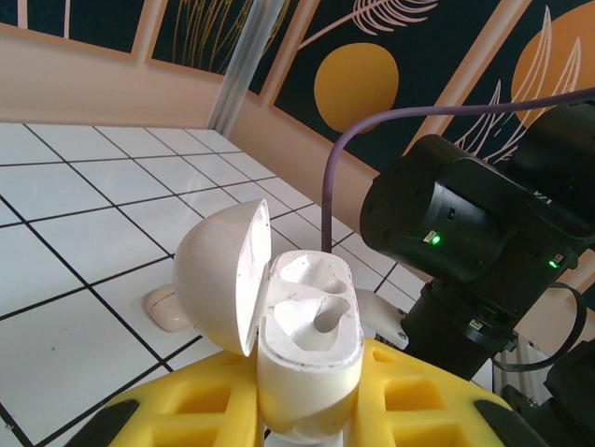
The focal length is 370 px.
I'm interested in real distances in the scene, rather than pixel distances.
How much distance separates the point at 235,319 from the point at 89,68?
0.649 metres

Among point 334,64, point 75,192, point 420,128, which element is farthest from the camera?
point 334,64

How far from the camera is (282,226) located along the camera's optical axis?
60.2 cm

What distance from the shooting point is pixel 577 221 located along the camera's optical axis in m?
0.195

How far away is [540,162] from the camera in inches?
8.53

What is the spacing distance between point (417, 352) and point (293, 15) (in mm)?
752

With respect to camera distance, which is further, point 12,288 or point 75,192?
point 75,192

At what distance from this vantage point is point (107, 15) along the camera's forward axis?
0.549 m

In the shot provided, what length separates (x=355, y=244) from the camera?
0.681m

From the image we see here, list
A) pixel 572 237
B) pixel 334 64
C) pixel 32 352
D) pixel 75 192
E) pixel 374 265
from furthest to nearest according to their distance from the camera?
pixel 334 64, pixel 374 265, pixel 75 192, pixel 32 352, pixel 572 237

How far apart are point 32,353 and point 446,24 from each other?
2.457ft

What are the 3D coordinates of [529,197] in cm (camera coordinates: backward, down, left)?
(-18.9, -1.3, -11.9)

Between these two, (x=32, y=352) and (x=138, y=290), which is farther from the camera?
(x=138, y=290)

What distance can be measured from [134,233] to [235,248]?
386mm

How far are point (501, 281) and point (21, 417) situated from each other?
0.304 m

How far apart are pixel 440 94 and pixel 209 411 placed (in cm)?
72.7

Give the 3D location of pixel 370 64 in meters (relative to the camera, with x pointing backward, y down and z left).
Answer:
(-0.727, -0.312, -0.143)

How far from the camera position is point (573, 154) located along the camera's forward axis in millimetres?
197

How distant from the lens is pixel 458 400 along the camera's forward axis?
62 mm

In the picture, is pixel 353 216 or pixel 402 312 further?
pixel 353 216

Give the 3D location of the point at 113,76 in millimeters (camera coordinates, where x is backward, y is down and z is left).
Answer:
(-612, -246, 308)

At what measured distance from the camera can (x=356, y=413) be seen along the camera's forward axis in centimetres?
6.2

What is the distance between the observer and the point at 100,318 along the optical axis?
0.308 m
